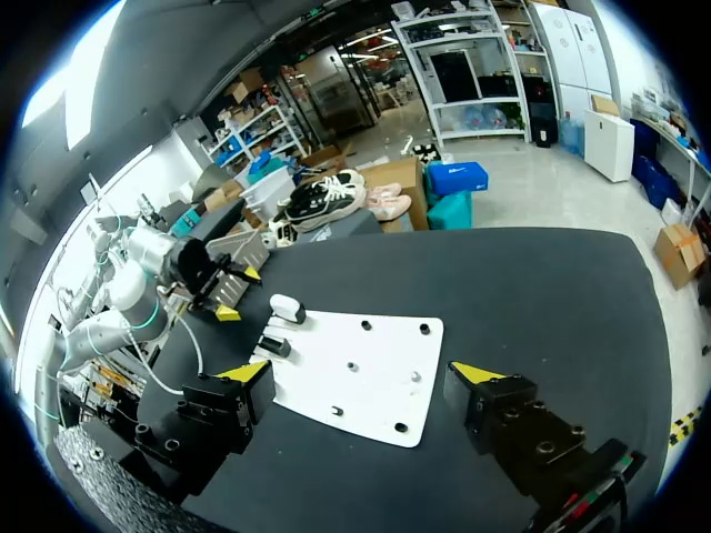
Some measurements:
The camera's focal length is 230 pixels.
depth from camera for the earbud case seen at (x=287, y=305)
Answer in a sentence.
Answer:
The estimated depth of the earbud case seen at (x=287, y=305) from the camera is 34.7 cm.
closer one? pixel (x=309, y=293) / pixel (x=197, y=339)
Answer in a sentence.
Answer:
Looking at pixel (x=309, y=293) and pixel (x=197, y=339), what sits nearer the lens is pixel (x=309, y=293).
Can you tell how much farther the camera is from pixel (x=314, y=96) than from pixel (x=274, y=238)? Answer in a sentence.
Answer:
Along the viewing axis, pixel (x=314, y=96) lies beyond pixel (x=274, y=238) by 194.2 cm.
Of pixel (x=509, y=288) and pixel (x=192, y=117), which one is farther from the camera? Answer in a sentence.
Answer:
Between pixel (x=192, y=117) and pixel (x=509, y=288), the more distant from the lens is pixel (x=192, y=117).
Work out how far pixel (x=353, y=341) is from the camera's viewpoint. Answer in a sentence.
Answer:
From the look of it, pixel (x=353, y=341) is 30.9 cm from the camera.
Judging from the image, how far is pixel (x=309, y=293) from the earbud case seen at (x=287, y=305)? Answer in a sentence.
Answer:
Pixel (x=309, y=293) and the earbud case seen at (x=287, y=305) are 8.0 cm apart.
